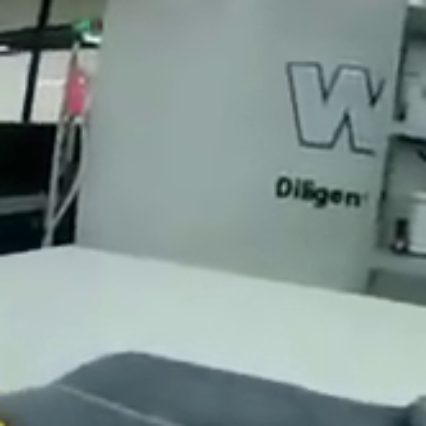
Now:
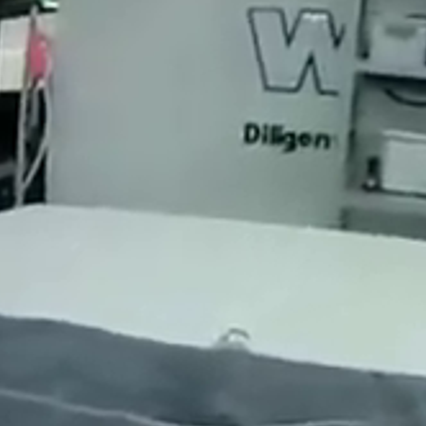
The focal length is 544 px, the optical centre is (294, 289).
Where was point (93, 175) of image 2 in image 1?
[124, 218]
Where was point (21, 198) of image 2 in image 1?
[51, 235]
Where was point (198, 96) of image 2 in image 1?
[233, 146]
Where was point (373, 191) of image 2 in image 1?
[401, 252]
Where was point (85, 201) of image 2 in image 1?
[117, 245]
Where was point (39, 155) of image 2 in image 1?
[72, 192]
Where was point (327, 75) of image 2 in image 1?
[361, 133]
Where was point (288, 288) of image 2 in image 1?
[322, 356]
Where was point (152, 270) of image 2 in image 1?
[188, 327]
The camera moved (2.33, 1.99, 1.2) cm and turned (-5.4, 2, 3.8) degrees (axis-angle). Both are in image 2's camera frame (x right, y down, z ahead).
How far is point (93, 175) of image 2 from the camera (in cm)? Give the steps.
Match in image 1: (124, 218)
Lens distortion: too large to triangulate
Depth by eye ≈ 288.1 cm
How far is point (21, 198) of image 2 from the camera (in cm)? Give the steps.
Match in image 1: (51, 235)
Lens distortion: too large to triangulate
Depth by eye ≈ 273.6 cm
